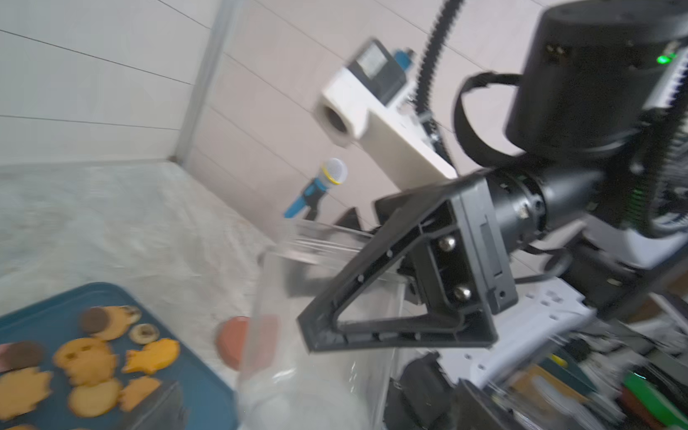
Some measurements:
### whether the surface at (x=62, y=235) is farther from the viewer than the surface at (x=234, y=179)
Nope.

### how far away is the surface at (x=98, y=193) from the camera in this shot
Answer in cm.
47.4 cm.

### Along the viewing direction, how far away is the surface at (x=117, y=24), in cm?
48.6 cm.

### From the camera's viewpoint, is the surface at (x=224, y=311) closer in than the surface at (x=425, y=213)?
Nope.

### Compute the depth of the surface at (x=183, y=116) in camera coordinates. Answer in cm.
72.2 cm.

